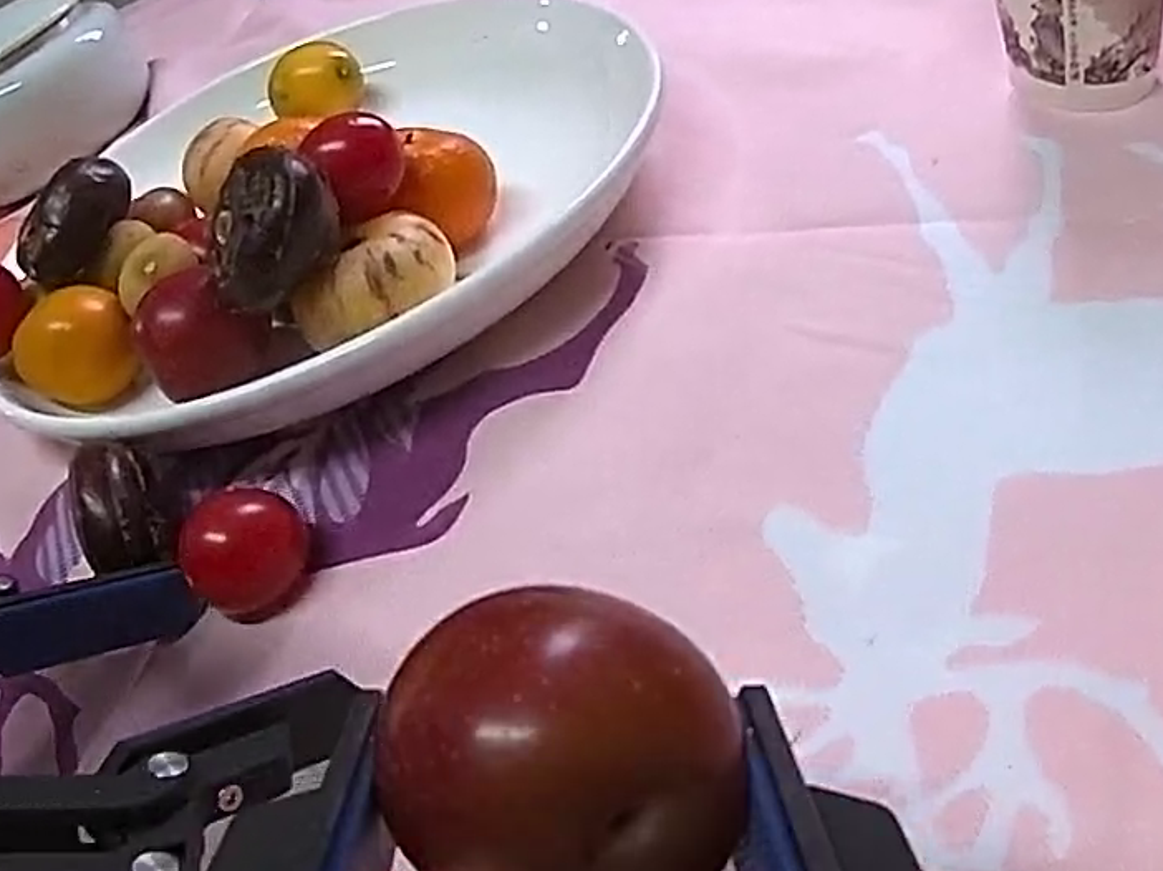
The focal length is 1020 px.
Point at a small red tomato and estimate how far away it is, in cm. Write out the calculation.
Position in the image: (246, 540)
Edges: (197, 595), (290, 502)
Size in the image = √((290 - 197)² + (595 - 502)²) = 132 px
True size ≈ 3.0 cm
Depth = focal length × true size / size in the image = 1020 × 3.0 / 132 = 23.2 cm
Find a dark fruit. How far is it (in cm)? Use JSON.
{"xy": [559, 736], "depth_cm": 9.1}
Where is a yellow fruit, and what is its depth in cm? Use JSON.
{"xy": [318, 78], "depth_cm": 37.4}
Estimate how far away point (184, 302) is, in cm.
26.0
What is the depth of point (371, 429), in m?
0.268
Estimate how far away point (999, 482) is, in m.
0.200
